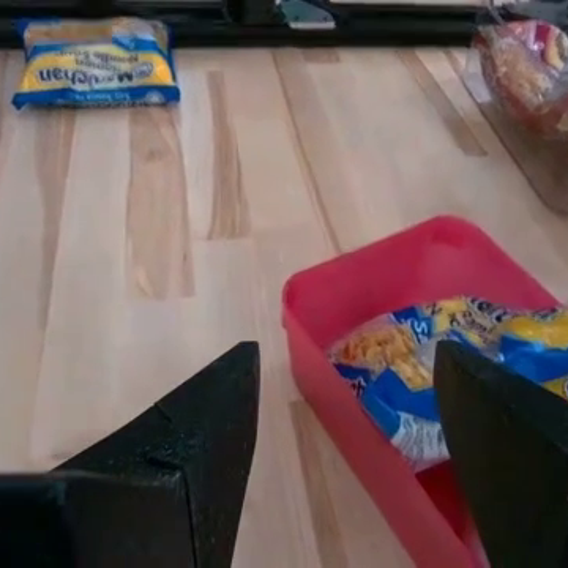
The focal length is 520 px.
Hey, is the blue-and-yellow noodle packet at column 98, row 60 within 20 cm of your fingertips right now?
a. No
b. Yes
a.
